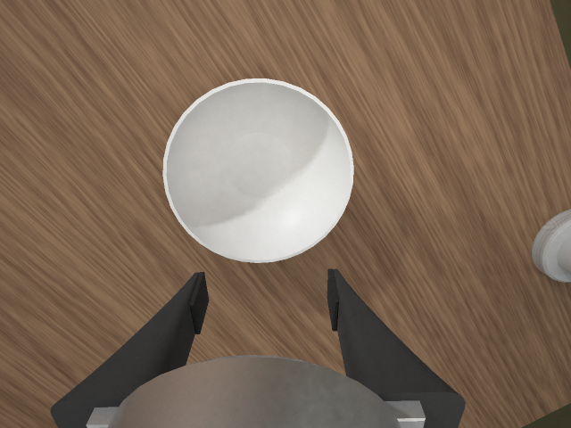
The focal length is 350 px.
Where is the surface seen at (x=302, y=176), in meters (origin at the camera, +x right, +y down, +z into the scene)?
(0.018, -0.039, 0.360)

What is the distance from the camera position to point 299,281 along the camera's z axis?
0.412m

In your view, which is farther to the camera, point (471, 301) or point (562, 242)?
point (471, 301)

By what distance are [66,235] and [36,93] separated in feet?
0.461

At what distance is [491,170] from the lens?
0.382 meters

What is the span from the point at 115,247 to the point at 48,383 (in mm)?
214

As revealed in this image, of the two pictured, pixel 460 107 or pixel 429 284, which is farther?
pixel 429 284

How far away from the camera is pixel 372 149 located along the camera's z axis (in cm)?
36.2

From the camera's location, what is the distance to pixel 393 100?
34.5 cm

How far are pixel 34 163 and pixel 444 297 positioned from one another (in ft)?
1.559

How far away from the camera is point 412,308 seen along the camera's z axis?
441 mm

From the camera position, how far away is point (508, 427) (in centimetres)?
54.3

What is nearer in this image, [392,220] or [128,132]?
[128,132]

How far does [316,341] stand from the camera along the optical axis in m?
0.448

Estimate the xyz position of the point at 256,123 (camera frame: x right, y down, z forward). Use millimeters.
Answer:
(-28, -86, 337)

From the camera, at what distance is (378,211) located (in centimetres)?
38.8

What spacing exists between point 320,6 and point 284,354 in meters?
0.389
